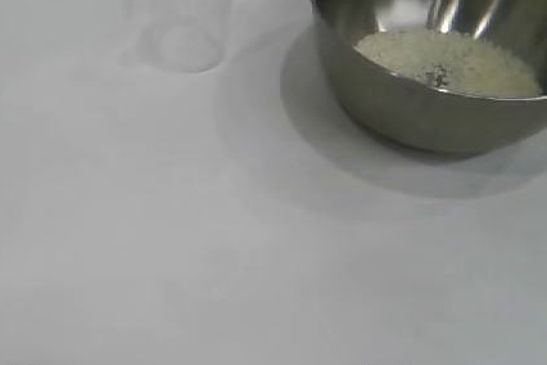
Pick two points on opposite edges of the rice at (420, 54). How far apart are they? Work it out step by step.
Actual size: about 13.3 cm
Edge pixels: (358, 42), (536, 78)
Apparent size = sqrt((536 - 358)^2 + (78 - 42)^2) = 182 px
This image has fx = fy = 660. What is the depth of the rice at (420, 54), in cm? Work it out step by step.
Distance = focal length * actual size / apparent size = 660 * 13.3 / 182 = 48.2 cm
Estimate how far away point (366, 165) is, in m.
0.464
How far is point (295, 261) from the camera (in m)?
0.415
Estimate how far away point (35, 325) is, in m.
0.384
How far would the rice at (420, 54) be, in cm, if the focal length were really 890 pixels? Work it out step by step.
Distance = focal length * actual size / apparent size = 890 * 13.3 / 182 = 65.0 cm
